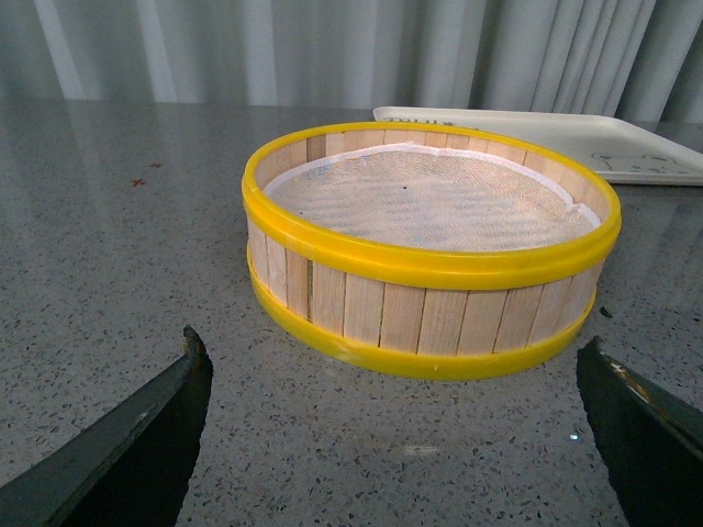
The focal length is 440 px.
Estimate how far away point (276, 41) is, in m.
0.650
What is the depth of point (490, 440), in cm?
17.8
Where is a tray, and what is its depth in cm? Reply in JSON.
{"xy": [631, 156], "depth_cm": 55.5}
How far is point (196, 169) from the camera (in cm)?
43.4
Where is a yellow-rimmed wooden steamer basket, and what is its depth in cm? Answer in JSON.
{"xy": [411, 312], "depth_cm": 18.7}
